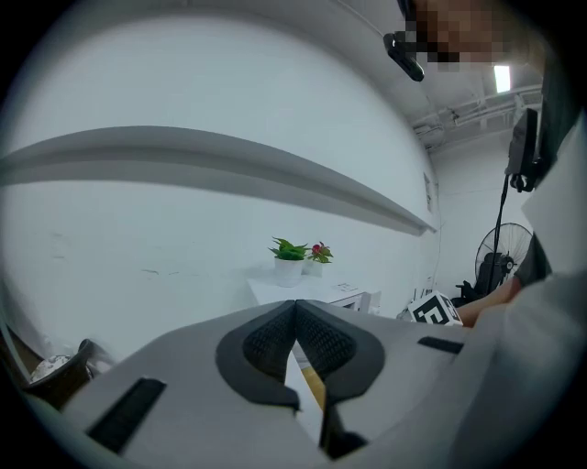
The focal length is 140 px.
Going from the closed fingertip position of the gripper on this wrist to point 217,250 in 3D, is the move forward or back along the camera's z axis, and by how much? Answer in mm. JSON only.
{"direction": "forward", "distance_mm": 404}

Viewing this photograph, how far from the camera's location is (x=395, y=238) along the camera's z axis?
1195 millimetres

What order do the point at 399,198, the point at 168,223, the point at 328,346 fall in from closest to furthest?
the point at 328,346
the point at 168,223
the point at 399,198

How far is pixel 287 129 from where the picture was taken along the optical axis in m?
0.48

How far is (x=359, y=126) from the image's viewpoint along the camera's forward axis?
2.349ft

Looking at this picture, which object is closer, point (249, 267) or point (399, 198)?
point (249, 267)

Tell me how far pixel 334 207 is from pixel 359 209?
0.25m

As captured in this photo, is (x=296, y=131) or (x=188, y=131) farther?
(x=296, y=131)

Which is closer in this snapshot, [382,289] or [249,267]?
[249,267]

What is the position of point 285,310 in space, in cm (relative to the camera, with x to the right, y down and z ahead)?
(-0.6, 5.7, 9.4)

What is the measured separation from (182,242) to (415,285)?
2.65 metres

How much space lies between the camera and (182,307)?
1.428ft

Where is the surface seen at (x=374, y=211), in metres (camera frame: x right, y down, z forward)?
(0.639, -0.185, 1.003)

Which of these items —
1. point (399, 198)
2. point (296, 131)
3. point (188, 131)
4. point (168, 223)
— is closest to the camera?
point (188, 131)

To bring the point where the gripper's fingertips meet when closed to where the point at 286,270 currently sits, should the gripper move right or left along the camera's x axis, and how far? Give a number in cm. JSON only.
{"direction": "left", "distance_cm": 3.4}

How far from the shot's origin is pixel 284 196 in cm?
64.9

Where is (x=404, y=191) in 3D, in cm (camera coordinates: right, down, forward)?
(97.2, -37.4, 99.9)

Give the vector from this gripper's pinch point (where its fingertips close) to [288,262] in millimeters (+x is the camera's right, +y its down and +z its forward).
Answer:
(-27, 40, 344)

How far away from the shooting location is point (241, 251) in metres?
0.56

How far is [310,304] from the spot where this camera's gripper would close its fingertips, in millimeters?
13

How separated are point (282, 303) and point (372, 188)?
0.85m

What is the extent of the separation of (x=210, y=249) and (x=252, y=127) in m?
0.49

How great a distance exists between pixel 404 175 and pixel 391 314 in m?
1.47

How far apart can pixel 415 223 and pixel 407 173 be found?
732mm

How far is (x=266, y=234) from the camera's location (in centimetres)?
60.9

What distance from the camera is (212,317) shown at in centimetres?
48.8

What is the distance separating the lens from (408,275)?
1421 millimetres
